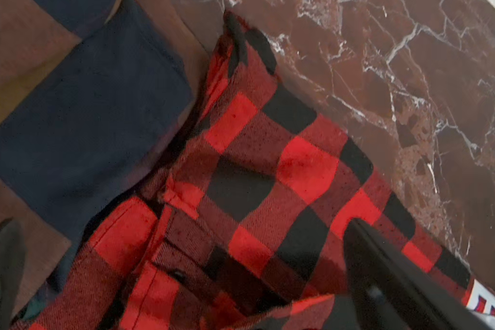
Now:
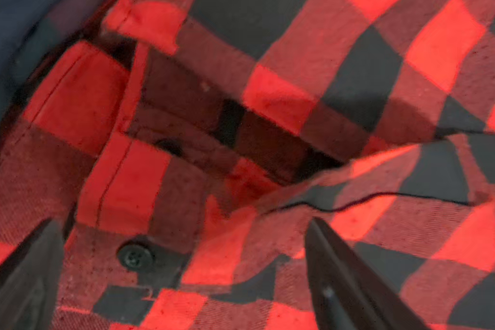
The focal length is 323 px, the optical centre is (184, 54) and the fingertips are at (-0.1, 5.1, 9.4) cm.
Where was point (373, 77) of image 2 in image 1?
[309, 241]
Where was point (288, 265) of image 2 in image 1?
out of view
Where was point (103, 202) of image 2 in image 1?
[138, 315]
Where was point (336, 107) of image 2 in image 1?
[285, 259]
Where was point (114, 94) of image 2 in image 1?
[145, 233]
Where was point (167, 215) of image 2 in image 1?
[176, 328]
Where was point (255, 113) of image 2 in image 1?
[234, 259]
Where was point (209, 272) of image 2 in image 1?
out of view
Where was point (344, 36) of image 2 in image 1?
[291, 212]
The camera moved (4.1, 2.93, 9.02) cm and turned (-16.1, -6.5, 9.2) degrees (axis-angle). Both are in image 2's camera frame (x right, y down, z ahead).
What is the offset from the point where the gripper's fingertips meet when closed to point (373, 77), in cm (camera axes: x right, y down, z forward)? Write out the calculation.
Same point in image 1: (309, 241)
Lens distortion: small, but non-square pixels can throw off triangulation
Depth by eye ~ 15.3 cm
Right of the camera = (x - centre x) * depth / focal length = (373 - 184) * 15.3 / 323 = 9.0 cm
Down from the camera = (y - centre y) * depth / focal length = (77 - 54) * 15.3 / 323 = 1.1 cm
From the fingertips = (right, down, depth) - fingertips = (9.0, 1.1, 15.3) - (-0.1, 5.1, 9.4) = (9.1, -4.0, 5.9) cm
Between the fingers? no
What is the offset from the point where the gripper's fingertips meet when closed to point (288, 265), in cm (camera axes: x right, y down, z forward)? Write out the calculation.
Same point in image 1: out of view, so can't triangulate
Depth by eye ~ 15.1 cm
Right of the camera ~ 4.9 cm
Down from the camera ~ 9.2 cm
From the fingertips = (right, down, depth) - fingertips = (4.9, 9.2, 15.1) - (-0.1, 5.1, 9.4) = (5.0, 4.1, 5.7) cm
Between the fingers? no
